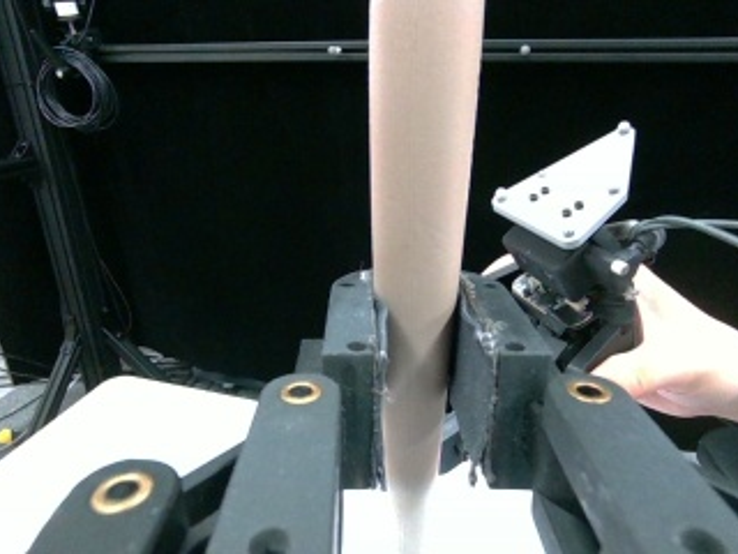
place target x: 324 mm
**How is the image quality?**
The picture is fairly low in resolution and a bit soft, with the white surface very bright.

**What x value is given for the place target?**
324 mm

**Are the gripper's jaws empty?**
No, they're holding something.

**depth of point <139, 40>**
About 46.2in

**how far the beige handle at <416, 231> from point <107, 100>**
About 51.3in

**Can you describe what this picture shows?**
A dark gripper holds a long beige rod-like object upright over a white surface, while a person's hand on the right holds another device with a white plate on top, against a black backdrop.

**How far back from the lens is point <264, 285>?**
About 53.3in

